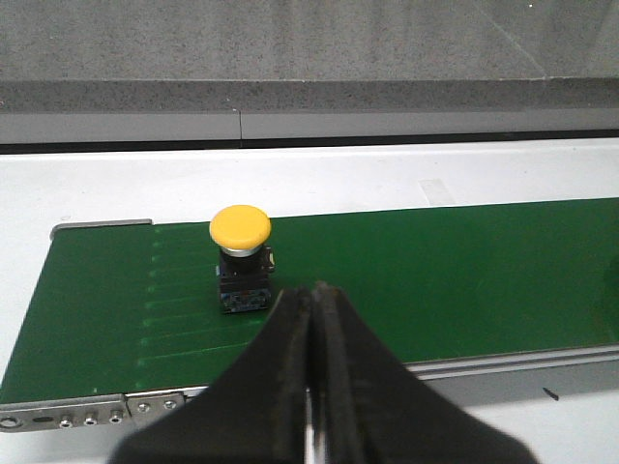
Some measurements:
Pixel (525, 152) has a depth from the camera of 24.8 inches.
The camera sees pixel (227, 115) at a depth of 22.5 inches.
Seen from the camera, pixel (117, 130) lies at a depth of 22.4 inches.
The distance between the lens and pixel (131, 46) is 22.7 inches.
